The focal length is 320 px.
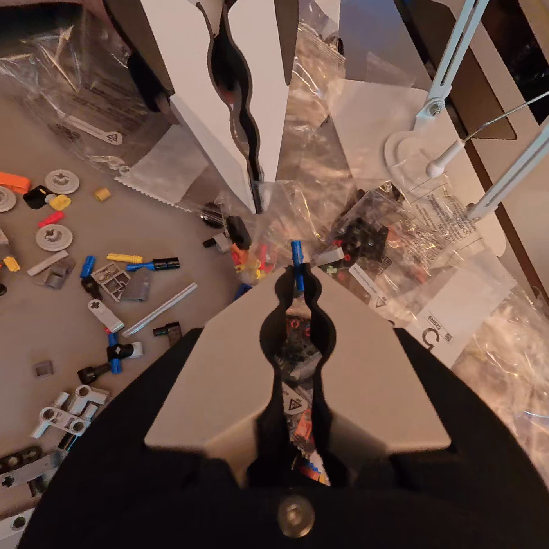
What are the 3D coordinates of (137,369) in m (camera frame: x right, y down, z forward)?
(-0.083, 0.060, 0.197)

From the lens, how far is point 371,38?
0.405 meters

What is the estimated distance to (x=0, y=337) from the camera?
18.7 cm

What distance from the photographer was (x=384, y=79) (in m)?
0.380

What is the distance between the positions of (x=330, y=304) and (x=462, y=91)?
1.533 ft

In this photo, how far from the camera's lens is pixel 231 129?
0.166 metres

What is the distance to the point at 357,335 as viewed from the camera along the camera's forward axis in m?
0.090

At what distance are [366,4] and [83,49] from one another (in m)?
0.364

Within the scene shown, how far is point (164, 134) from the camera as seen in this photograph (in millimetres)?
268

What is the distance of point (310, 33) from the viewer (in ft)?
0.963

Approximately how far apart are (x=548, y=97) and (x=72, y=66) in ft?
6.747

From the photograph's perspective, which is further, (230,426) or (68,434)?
(68,434)

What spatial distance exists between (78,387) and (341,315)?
0.160 m

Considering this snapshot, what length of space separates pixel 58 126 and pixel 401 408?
0.908 feet

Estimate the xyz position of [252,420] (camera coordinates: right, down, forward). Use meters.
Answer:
(-0.005, 0.032, 0.066)

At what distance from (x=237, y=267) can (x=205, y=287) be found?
3.9 cm

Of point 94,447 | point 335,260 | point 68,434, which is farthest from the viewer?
point 335,260

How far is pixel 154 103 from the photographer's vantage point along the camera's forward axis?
18.7 cm

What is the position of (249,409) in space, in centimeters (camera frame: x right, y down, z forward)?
(-0.5, 3.0, 6.9)

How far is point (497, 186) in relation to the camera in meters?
0.249

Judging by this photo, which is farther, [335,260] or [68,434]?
[335,260]

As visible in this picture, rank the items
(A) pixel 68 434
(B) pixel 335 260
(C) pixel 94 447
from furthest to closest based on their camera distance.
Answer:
(B) pixel 335 260
(A) pixel 68 434
(C) pixel 94 447
